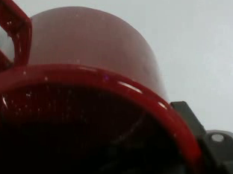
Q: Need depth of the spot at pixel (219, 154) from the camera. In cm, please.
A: 14.0 cm
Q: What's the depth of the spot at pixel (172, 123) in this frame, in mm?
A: 138 mm
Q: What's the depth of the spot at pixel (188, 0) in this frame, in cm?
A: 34.9 cm
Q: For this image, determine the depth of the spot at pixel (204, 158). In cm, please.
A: 14.6 cm
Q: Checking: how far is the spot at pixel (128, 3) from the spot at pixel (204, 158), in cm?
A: 22.2 cm
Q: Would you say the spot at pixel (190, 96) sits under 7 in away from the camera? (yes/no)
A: No
